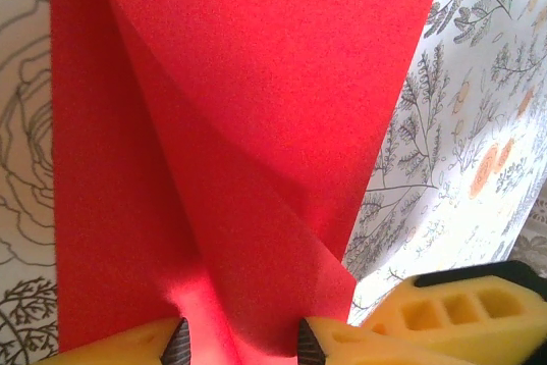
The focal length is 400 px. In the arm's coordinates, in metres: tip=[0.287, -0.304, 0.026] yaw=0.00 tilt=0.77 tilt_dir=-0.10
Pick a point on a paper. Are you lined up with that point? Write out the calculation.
Paper: pixel (242, 127)
Spot straight below the gripper: (225, 319)
Offset right in the picture ≈ 0.009 m
Offset up in the picture ≈ 0.047 m
Picture right, in the arm's axes = (cos(yaw), sin(yaw)) = (cos(0.00), sin(0.00)) = (1.000, 0.000)
Picture up, in the arm's axes = (-sin(yaw), cos(yaw)) = (0.000, 1.000)
Move = offset right × picture right + offset up × picture up = 0.009 × (1.000, 0.000) + 0.047 × (0.000, 1.000) = (0.009, 0.047) m
Goal = tip + move = (0.287, -0.304) + (0.009, 0.047) = (0.296, -0.257) m
Distance to move = √(0.009² + 0.047²) = 0.048 m
Lined up (within 0.02 m)? 0.048 ≥ 0.02, so no
